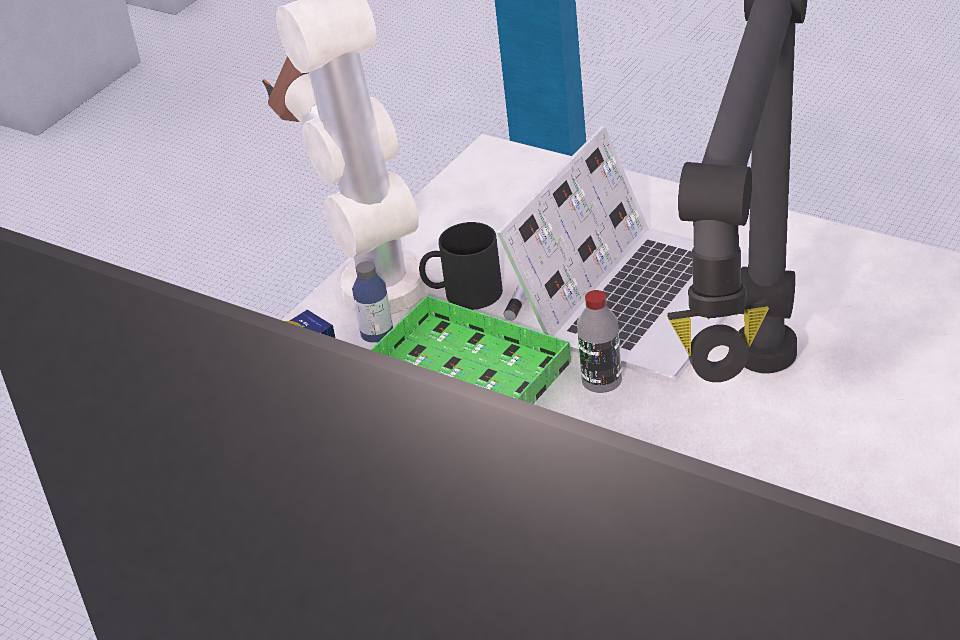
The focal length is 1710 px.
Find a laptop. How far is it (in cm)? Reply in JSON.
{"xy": [606, 254], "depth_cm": 273.1}
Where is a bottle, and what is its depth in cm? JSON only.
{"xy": [599, 345], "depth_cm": 247.1}
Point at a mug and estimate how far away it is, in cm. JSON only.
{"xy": [467, 265], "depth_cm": 266.3}
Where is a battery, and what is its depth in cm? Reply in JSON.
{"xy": [515, 303], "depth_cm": 268.5}
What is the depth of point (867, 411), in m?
2.44
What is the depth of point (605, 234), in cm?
273.1
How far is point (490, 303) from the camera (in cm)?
271.9
